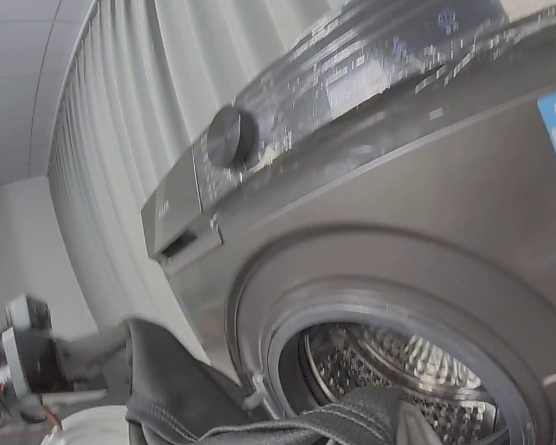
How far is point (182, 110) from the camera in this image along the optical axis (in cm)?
123.5

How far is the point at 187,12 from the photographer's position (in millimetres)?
1140

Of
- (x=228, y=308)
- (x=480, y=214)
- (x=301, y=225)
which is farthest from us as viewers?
(x=228, y=308)

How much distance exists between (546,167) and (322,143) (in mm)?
155

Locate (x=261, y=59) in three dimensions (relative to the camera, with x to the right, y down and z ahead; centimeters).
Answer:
(-8.0, -53.7, 92.9)

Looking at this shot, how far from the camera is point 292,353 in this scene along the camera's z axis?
37.6 centimetres

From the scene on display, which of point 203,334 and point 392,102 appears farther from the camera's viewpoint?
point 203,334

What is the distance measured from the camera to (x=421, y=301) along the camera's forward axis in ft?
0.665

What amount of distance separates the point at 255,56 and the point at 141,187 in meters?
0.993

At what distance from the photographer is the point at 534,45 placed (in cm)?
10.5

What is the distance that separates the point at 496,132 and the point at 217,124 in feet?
0.797

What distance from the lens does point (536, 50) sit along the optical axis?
0.106m

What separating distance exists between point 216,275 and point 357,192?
0.763 feet

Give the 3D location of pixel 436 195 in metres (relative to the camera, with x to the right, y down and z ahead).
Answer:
(0.101, -0.020, 0.168)

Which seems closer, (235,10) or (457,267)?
(457,267)

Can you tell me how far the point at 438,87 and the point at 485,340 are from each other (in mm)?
190

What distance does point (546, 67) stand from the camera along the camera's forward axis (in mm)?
104

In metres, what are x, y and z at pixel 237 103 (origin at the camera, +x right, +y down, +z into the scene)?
(-0.043, -0.114, 0.283)

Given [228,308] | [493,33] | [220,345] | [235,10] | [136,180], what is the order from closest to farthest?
[493,33] → [228,308] → [220,345] → [235,10] → [136,180]

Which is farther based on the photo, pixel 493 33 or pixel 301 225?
pixel 301 225

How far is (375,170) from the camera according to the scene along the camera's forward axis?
0.637ft

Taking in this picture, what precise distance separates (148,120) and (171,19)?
0.475 meters

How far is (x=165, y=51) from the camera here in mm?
1269
